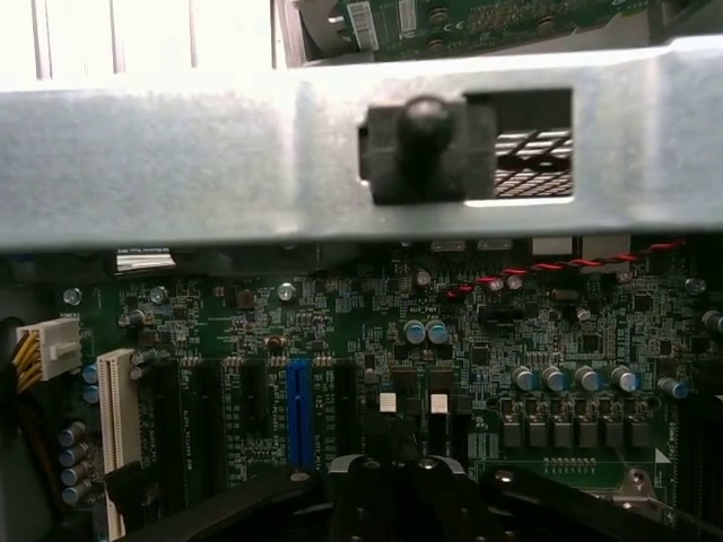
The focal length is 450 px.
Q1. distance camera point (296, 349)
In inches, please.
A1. I'd say 7.7 inches.

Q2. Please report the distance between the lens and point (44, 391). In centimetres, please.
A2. Roughly 19.5 centimetres.

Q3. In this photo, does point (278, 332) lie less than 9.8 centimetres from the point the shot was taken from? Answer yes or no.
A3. no

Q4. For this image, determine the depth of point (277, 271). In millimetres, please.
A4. That's 84 millimetres.

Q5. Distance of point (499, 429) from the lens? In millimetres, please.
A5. That's 190 millimetres.

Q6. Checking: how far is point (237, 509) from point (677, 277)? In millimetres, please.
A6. Close to 187 millimetres.

